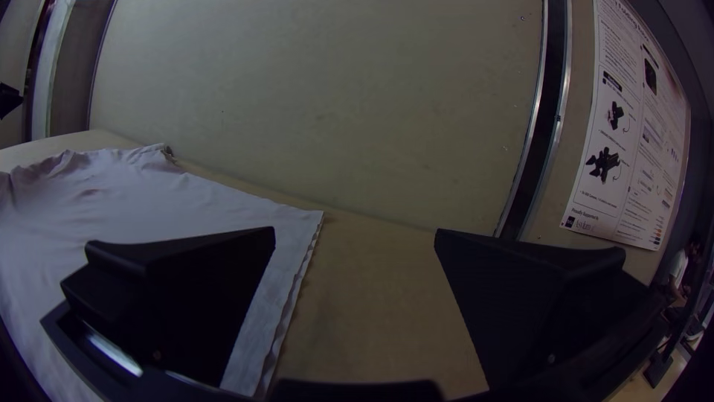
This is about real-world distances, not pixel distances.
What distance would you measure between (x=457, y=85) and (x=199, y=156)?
65.7cm

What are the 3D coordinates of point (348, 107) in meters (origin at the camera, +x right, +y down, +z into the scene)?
(-0.016, -0.134, 0.543)

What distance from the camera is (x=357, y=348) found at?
0.204 m

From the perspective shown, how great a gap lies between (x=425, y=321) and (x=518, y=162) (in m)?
0.465

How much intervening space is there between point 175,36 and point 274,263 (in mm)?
690

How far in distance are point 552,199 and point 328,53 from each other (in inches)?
26.62

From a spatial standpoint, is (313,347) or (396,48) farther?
(396,48)

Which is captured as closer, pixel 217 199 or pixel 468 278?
pixel 468 278

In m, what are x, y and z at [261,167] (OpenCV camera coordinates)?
(-0.222, -0.004, 0.576)

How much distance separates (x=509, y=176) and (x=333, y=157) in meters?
0.427

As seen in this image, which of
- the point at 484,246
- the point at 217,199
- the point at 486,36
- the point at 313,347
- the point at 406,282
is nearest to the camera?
the point at 484,246

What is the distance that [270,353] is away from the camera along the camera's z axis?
16.8 centimetres

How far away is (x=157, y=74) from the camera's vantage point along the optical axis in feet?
1.797

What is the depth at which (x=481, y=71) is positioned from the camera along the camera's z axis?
0.509 meters

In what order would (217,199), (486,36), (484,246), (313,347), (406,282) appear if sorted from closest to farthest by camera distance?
(484,246) < (313,347) < (406,282) < (217,199) < (486,36)

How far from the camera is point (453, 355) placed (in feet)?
0.681

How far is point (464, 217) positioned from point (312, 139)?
0.399m

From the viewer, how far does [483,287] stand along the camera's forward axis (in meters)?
0.069

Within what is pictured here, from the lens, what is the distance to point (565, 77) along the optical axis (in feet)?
1.537

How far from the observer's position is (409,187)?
56.3cm

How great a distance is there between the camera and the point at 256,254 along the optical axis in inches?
3.41

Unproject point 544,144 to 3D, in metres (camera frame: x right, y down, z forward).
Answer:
(0.481, -0.064, 0.520)
